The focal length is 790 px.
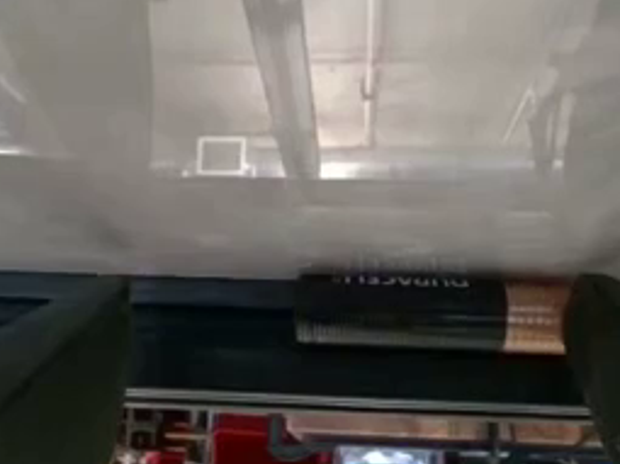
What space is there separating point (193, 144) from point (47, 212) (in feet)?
0.107

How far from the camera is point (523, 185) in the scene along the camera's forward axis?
8.3 cm

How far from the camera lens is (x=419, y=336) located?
0.384 feet

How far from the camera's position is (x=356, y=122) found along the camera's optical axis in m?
0.069

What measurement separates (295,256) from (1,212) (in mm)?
41

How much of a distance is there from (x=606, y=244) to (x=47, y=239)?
0.250 ft

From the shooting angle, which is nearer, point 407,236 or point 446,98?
point 446,98

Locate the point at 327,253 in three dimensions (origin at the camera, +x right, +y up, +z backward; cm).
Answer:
(0.2, -0.3, -11.3)

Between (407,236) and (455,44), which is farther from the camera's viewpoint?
(407,236)

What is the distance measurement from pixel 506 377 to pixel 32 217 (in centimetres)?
7.5

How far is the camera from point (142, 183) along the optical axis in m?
0.087

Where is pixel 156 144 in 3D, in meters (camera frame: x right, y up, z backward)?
(-0.015, 0.009, -0.076)

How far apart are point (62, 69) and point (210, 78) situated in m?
0.012

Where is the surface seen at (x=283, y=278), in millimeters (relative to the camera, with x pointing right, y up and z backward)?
(-5, -7, -128)

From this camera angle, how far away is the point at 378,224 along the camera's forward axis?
0.098m

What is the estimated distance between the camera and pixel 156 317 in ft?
0.430

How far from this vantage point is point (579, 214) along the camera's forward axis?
0.300 ft

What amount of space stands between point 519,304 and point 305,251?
1.27 inches

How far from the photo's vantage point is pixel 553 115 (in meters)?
0.067

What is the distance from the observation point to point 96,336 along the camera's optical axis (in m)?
0.086

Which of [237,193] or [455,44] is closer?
[455,44]
